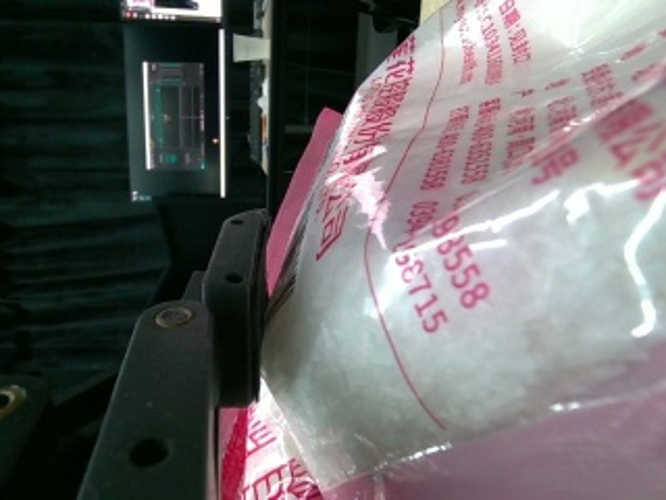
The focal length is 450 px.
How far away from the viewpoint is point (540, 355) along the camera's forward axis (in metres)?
0.064

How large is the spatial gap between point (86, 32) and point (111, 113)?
14.22 inches

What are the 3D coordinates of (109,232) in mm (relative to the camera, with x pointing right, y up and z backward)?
(-1130, 89, -2192)

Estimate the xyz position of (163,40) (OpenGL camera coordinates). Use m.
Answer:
(-0.656, 0.809, -1.691)

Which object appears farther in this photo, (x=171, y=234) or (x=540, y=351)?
(x=171, y=234)

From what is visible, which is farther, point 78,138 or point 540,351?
point 78,138

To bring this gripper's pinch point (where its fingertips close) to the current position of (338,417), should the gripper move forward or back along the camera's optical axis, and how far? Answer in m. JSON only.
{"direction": "back", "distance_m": 0.032}

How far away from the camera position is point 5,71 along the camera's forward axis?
194.0 centimetres

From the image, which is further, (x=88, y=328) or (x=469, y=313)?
(x=88, y=328)

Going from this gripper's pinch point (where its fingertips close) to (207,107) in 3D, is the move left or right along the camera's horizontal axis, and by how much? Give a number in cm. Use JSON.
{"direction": "left", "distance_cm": 50.6}

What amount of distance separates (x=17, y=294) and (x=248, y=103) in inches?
62.83

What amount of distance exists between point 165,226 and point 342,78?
1.045 m

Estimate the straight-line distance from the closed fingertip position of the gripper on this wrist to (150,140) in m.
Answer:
1.882

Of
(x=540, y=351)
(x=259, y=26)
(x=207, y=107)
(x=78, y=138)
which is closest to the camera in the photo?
(x=540, y=351)

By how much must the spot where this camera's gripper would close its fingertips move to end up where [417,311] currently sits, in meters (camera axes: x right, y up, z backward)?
(0.012, -0.007, 0.042)

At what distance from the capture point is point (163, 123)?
1.772 metres

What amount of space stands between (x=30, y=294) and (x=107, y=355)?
1.657 feet

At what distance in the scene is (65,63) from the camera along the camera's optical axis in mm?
1966

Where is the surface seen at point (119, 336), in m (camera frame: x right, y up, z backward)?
(-1.147, -0.465, -2.338)

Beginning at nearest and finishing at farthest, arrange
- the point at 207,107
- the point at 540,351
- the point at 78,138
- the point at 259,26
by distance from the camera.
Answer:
the point at 540,351, the point at 259,26, the point at 207,107, the point at 78,138

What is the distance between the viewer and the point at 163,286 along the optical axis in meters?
2.037

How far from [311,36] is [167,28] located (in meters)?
0.639

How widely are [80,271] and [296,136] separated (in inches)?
54.50

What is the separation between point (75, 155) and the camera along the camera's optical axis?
6.809 ft

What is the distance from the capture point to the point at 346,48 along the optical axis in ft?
6.732

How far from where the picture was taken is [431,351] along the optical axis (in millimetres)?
69

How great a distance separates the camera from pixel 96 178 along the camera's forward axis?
2117 mm
